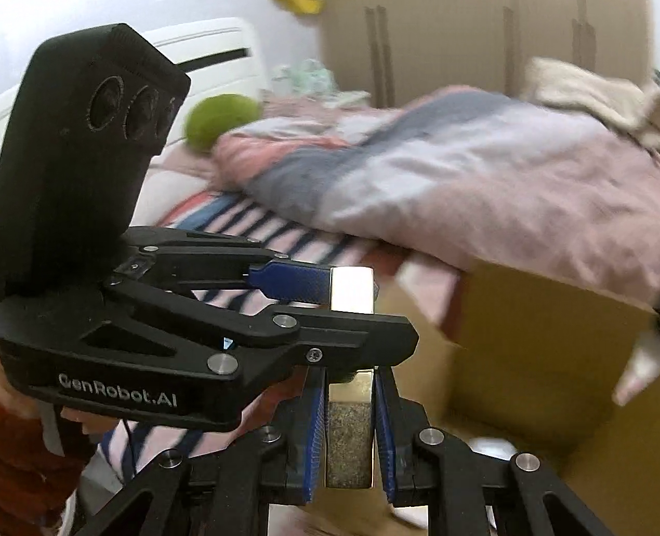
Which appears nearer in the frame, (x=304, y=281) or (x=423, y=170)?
(x=304, y=281)

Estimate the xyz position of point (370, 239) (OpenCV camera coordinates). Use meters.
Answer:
(0.067, -0.047, 0.529)

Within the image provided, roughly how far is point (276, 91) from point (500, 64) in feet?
4.311

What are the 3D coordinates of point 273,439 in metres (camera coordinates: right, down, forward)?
(-0.015, 0.043, 0.072)

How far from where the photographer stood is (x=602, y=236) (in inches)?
10.98

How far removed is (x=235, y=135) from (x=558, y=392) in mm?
759

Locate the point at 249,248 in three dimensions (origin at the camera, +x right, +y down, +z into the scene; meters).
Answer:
(-0.040, -0.010, 0.155)

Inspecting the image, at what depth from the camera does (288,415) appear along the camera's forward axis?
8.4 cm

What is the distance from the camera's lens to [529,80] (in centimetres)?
62.3

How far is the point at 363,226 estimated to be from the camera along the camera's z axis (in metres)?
0.491

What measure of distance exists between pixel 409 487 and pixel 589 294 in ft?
0.532

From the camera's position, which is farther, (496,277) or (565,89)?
(565,89)

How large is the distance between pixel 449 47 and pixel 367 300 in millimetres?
2017

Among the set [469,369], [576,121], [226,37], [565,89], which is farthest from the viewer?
[226,37]

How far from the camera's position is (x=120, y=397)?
0.056 metres

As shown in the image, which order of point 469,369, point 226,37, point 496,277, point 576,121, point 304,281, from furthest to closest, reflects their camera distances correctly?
point 226,37 → point 576,121 → point 469,369 → point 496,277 → point 304,281

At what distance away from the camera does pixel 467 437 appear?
242 mm

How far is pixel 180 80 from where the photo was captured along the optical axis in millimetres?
89

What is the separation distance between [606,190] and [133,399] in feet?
1.670

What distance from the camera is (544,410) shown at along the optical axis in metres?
0.190

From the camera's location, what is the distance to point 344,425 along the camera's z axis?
0.102 metres

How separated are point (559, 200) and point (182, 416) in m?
0.450

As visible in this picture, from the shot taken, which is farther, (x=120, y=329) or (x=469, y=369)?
(x=469, y=369)
